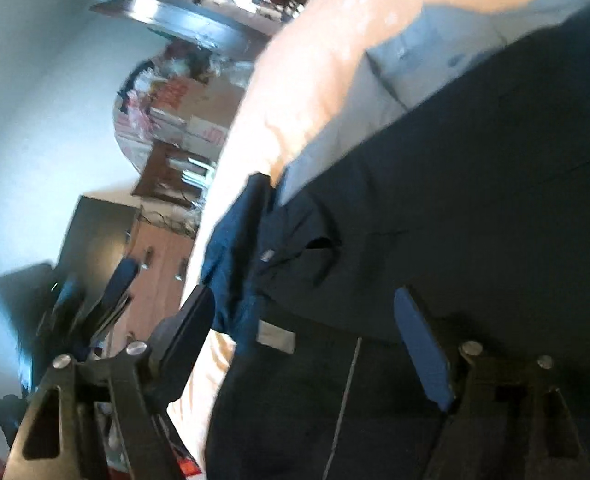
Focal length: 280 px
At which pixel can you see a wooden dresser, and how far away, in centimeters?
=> (158,277), 129.6 centimeters
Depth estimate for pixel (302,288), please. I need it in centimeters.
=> approx. 24.6 centimeters
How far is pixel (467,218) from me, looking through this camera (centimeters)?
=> approx. 13.3 centimeters
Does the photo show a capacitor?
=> nope
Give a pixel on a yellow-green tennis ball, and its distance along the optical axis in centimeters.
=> no yellow-green tennis ball in this image
